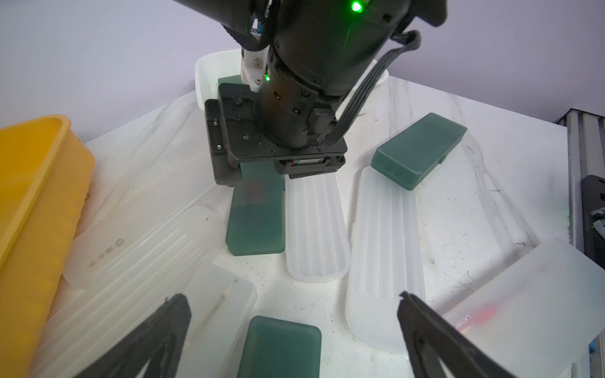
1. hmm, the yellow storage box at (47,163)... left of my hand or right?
Left.
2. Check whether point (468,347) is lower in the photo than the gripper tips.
Yes.
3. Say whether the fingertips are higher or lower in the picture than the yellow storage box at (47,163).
Lower.
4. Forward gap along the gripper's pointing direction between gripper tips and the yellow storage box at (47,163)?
Around 157 millimetres.
